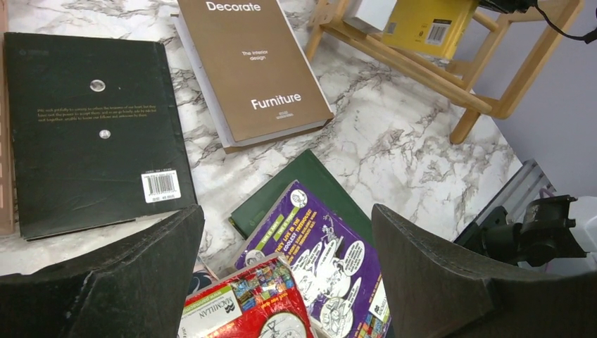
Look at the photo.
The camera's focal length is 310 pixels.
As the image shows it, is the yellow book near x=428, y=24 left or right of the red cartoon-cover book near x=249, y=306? Right.
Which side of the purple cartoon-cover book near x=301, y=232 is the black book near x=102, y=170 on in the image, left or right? Left.
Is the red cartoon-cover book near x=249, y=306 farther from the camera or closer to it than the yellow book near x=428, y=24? Closer.
